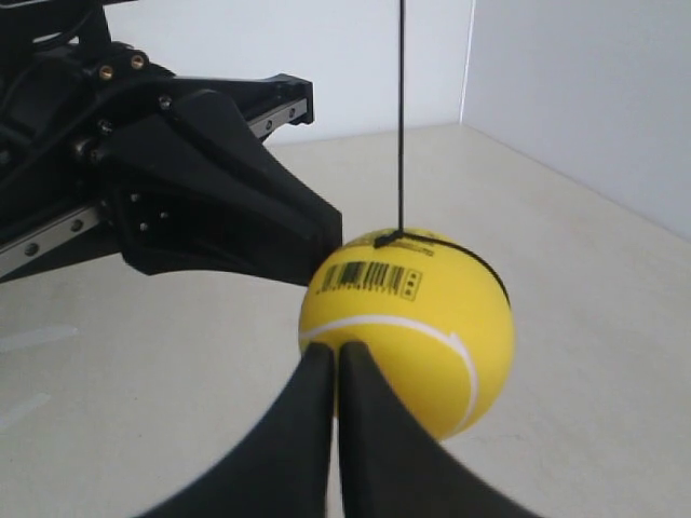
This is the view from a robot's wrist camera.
does point (50, 455) exceed 7.3 inches in distance from the camera
Options: No | Yes
Yes
please estimate depth for point (677, 124)
Options: 21.7 inches | 10.5 inches
21.7 inches
From where the camera is, is point (69, 210) the more distant one compared to point (482, 109)?
Options: Yes | No
No
